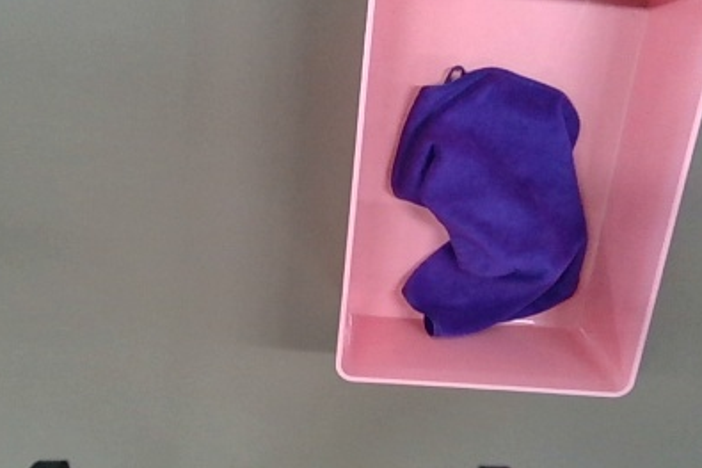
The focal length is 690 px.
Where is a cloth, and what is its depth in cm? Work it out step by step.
Pixel: (500, 200)
Opposite edges: (478, 70), (498, 322)
Span in the image = √((498 − 478)² + (322 − 70)²) = 253 px
Physical span ≈ 22.3 cm
Distance from the camera = focal length × physical span ÷ span in the image = 690 × 22.3 ÷ 253 = 60.8 cm
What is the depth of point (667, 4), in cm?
53.0
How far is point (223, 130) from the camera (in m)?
0.585
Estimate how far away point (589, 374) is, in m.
0.585
